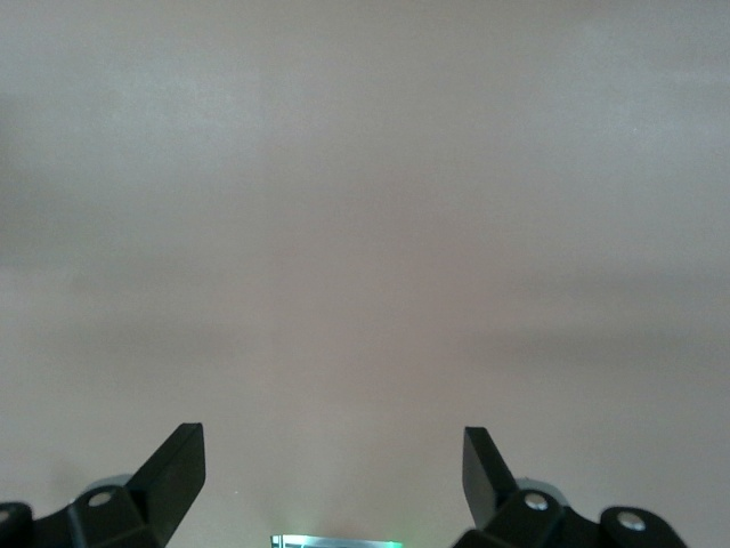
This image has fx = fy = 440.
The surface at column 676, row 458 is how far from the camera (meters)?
About 0.577 meters
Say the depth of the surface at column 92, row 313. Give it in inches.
About 23.5 inches
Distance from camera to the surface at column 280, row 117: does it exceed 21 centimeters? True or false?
True
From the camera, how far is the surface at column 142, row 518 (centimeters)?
About 10.8 centimeters
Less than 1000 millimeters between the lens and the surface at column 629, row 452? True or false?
True
